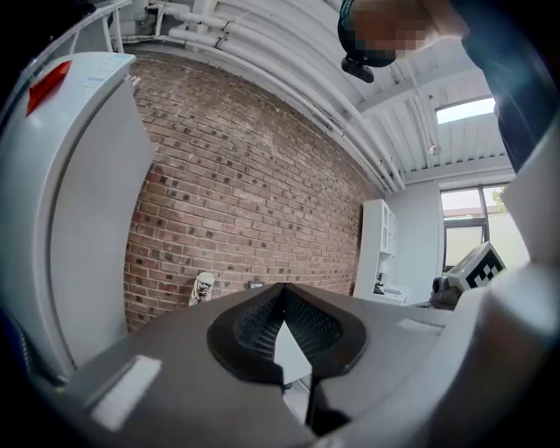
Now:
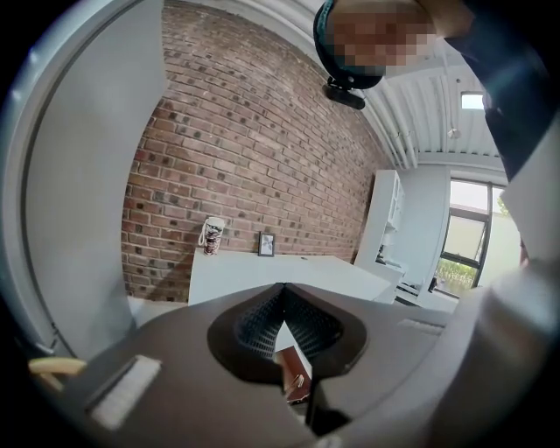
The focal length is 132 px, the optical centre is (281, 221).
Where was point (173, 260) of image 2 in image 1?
[170, 309]
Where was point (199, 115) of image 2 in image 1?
[187, 178]
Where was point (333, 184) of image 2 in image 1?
[320, 225]
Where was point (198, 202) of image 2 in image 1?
[190, 259]
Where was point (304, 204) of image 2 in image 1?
[292, 249]
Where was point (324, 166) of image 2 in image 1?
[308, 210]
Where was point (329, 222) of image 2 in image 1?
[320, 262]
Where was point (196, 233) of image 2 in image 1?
[190, 286]
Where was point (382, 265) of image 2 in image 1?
[381, 295]
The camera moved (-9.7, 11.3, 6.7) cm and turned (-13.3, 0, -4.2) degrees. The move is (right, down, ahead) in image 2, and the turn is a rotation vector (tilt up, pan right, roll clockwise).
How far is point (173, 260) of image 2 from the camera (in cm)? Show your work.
In image 1: (170, 309)
Lens distortion: too large to triangulate
Depth ~ 56.6 cm
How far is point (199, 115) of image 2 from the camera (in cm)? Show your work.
In image 1: (187, 178)
Lens distortion: too large to triangulate
Depth ~ 49.0 cm
